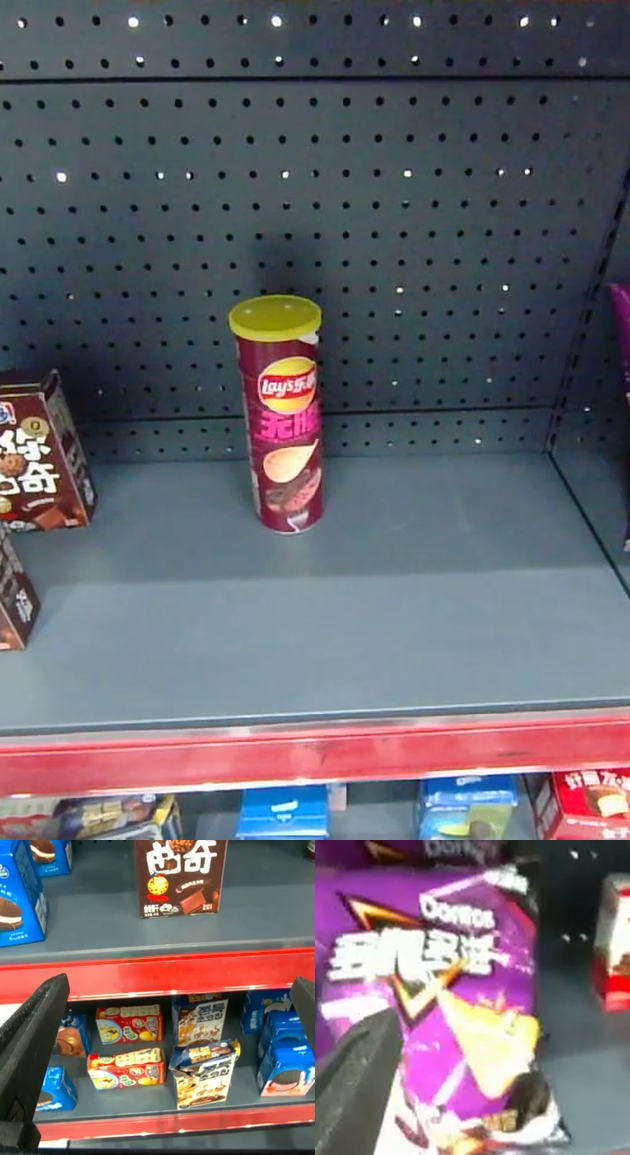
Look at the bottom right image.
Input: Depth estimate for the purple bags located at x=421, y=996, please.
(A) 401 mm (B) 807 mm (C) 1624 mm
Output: A
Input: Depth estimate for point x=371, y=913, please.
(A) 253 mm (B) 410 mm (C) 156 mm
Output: B
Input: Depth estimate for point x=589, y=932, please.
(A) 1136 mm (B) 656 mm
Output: B
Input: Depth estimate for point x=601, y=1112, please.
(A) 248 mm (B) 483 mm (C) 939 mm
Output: B
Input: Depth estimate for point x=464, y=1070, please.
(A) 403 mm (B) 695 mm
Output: A
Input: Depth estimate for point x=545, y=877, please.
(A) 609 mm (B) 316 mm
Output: A
